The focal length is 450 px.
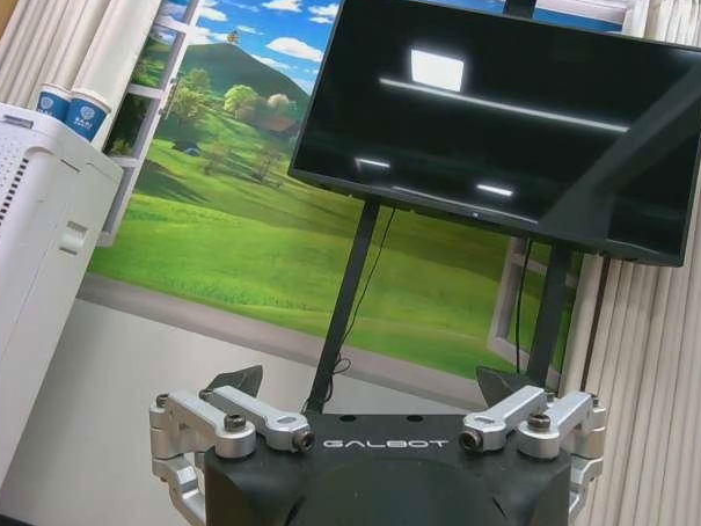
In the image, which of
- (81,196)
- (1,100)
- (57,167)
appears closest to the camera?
(57,167)

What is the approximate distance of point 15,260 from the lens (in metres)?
0.92

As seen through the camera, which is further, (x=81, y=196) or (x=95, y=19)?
(x=95, y=19)

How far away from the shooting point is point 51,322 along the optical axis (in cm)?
106.7

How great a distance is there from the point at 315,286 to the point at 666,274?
36.23 inches

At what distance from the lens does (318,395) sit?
3.708 feet

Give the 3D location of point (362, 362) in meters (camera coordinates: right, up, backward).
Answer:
(0.033, -0.278, -1.271)

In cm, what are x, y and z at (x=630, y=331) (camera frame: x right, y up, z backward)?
(69.7, -17.1, -112.0)

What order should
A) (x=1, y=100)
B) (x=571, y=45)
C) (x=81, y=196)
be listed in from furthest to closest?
(x=1, y=100) → (x=571, y=45) → (x=81, y=196)

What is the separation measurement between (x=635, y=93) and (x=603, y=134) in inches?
5.38

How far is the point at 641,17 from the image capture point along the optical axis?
1.33 m

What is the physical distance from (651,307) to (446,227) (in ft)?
1.84

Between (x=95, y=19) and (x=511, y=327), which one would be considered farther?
(x=95, y=19)

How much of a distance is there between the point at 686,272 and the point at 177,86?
1569 millimetres

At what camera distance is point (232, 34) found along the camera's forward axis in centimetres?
150.3

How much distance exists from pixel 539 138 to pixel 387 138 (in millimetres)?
369

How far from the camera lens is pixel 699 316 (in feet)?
3.67

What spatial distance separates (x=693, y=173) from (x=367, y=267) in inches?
32.51

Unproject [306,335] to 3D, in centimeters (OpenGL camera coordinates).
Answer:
(-12.5, -20.6, -129.2)

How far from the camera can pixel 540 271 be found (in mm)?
1298

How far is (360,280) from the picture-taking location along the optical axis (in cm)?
131.4

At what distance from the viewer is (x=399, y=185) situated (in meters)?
1.11

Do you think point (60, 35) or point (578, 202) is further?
point (60, 35)
